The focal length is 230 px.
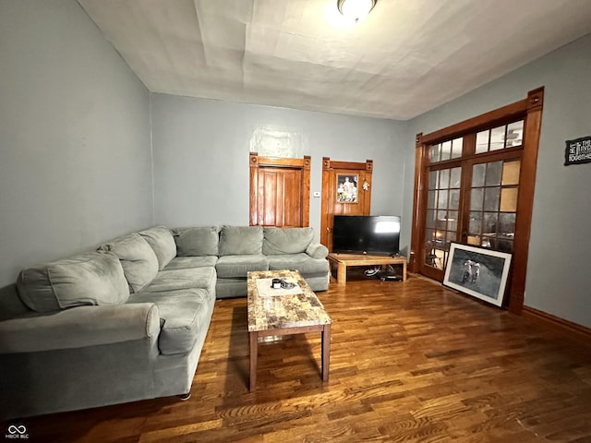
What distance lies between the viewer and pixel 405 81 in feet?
9.57

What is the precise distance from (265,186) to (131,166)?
1.88 metres

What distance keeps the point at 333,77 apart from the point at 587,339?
364cm

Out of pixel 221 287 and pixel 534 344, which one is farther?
pixel 221 287

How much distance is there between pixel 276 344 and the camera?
2021mm

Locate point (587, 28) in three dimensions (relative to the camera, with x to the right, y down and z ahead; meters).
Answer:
(2.53, -1.67, 2.00)

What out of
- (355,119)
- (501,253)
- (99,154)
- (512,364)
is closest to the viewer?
(512,364)

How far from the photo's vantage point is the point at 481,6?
1767 millimetres

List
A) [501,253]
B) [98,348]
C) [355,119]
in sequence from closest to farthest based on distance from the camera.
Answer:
[98,348]
[501,253]
[355,119]

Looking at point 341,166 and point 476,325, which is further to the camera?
point 341,166

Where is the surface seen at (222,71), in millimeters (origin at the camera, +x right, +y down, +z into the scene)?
(-891, -1821, 2814)

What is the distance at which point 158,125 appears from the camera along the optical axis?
3.51 m

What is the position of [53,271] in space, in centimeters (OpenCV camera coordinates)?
(-137, 28, 131)

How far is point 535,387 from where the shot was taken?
1583 mm

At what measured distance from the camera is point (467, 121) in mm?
3217

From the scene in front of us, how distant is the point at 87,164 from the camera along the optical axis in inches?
78.7

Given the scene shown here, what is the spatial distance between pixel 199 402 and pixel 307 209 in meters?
3.10

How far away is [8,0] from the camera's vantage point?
1.30 meters

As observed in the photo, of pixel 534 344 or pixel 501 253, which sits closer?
pixel 534 344

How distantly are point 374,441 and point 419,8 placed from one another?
2.91 metres

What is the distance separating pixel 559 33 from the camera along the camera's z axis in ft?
6.79

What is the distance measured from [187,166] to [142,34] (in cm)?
174

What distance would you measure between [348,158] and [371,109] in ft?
2.82
